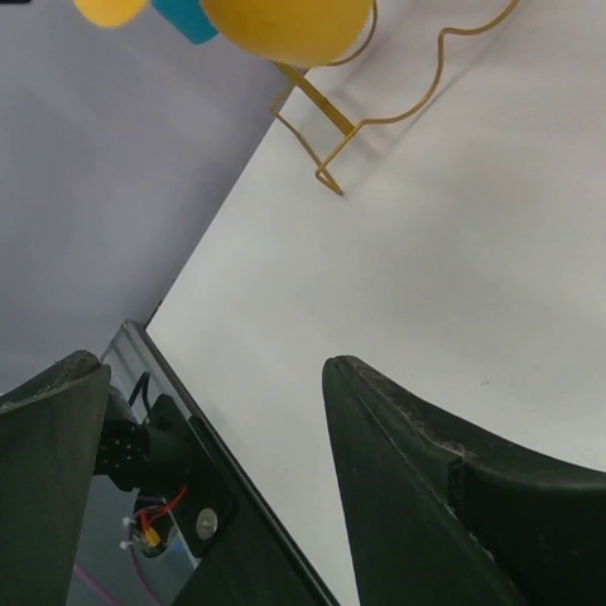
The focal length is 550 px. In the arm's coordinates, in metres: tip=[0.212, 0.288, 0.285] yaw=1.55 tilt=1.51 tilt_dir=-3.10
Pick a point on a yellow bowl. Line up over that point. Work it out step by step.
Yellow bowl: at (299, 32)
Spot straight below the gripper: (590, 526)
Gap right in the picture ≈ 0.003 m
Gap up in the picture ≈ 0.238 m
Picture right, in the arm's axes = (cos(yaw), sin(yaw)) = (cos(1.55), sin(1.55)) = (0.021, 1.000)
Picture up, in the arm's axes = (-sin(yaw), cos(yaw)) = (-1.000, 0.021)
Move = gap right × picture right + gap up × picture up = 0.003 × (0.021, 1.000) + 0.238 × (-1.000, 0.021) = (-0.238, 0.008) m
New position = tip + move = (0.212, 0.288) + (-0.238, 0.008) = (-0.026, 0.296) m
Distance to move = √((-0.238)² + 0.008²) = 0.238 m
Lined up before moving (within 0.02 m)? 0.238 ≥ 0.02, so no
